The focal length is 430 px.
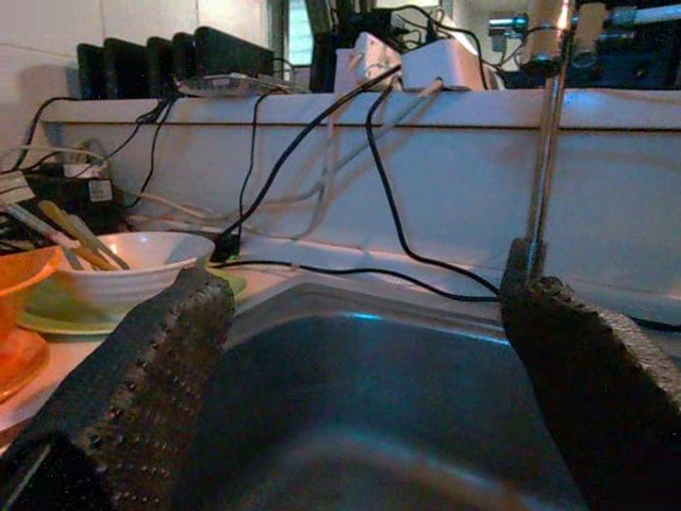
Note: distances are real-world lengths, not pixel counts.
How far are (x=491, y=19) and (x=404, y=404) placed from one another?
371mm

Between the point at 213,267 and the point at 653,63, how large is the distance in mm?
572

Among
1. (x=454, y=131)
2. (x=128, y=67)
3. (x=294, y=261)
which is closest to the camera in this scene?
(x=454, y=131)

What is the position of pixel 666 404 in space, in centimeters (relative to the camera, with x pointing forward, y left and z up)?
(6.0, -4.7, -2.2)

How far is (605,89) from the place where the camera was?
0.392 metres

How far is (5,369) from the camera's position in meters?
0.299

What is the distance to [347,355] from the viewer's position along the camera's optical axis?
0.471 m

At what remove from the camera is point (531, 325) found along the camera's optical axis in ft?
0.301

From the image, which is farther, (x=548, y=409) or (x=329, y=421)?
(x=329, y=421)

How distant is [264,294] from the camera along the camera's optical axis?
20.09 inches

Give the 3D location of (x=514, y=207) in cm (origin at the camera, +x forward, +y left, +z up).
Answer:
(45.6, -18.9, 4.5)

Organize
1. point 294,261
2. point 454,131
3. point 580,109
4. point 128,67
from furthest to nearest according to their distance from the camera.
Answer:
point 128,67
point 294,261
point 454,131
point 580,109

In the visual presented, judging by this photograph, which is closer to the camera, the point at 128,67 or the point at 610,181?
the point at 610,181

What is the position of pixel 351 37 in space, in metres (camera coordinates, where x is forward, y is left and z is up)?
(0.558, -0.018, 0.277)

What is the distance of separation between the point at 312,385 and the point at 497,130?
13.37 inches

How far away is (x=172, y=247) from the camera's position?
0.497 metres

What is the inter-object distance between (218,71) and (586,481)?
0.730 m

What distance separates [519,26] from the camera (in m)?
0.239

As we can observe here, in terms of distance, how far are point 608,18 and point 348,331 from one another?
350mm

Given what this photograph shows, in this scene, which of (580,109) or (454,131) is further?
(454,131)

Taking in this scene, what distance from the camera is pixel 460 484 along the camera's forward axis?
43.6 cm

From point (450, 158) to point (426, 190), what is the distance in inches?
1.80

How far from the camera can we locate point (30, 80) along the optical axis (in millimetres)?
803
